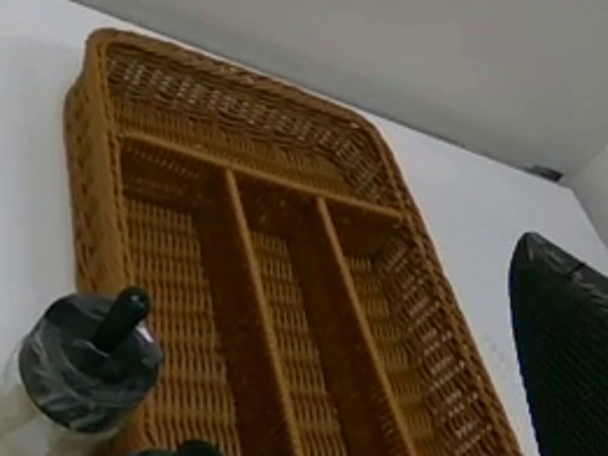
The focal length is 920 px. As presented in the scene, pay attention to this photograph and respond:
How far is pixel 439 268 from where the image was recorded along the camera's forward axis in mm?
734

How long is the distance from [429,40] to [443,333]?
39.6 centimetres

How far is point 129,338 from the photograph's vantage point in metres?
0.430

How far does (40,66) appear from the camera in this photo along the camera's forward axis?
2.323ft

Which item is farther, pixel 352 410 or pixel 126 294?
pixel 352 410

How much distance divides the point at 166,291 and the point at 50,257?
81 mm

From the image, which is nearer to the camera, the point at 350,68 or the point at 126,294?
the point at 126,294

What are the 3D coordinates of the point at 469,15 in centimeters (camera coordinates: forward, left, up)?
(96.5, -17.6, 22.8)

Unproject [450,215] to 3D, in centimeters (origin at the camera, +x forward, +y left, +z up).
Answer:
(94.1, -14.9, 1.4)

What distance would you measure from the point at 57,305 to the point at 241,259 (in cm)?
20.9

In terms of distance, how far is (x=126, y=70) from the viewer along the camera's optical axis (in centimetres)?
72.0

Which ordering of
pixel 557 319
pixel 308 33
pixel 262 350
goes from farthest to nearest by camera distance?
pixel 308 33 > pixel 262 350 > pixel 557 319

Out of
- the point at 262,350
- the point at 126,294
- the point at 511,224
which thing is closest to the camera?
the point at 126,294

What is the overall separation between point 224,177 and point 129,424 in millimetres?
234

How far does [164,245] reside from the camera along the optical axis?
649mm

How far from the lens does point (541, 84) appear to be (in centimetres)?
107.5

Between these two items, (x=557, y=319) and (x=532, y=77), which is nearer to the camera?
(x=557, y=319)

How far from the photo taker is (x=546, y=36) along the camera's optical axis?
1.011m

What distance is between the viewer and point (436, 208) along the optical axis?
92.8cm

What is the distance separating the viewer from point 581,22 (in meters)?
1.007

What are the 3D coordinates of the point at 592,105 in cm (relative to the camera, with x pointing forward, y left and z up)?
(112.1, -35.3, 15.1)

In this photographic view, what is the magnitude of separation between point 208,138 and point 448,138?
432 mm

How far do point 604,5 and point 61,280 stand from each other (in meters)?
0.694
